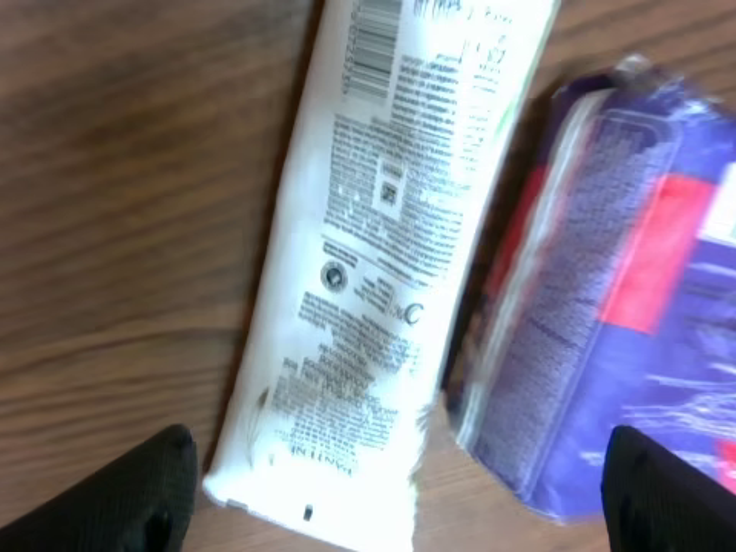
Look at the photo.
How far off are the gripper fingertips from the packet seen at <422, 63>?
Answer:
The packet seen at <422, 63> is 80 mm away.
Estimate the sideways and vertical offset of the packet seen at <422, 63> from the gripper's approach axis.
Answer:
It's 7 mm to the right and 67 mm up.
